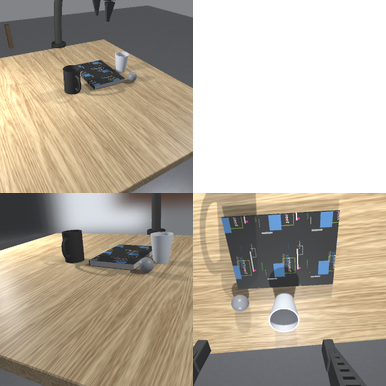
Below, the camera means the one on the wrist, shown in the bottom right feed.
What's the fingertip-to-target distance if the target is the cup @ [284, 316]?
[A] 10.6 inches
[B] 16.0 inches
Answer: A
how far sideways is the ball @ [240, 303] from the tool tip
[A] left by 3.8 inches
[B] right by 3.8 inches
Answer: A
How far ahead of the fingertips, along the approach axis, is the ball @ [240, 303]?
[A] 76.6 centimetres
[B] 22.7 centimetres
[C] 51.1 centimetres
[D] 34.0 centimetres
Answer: B
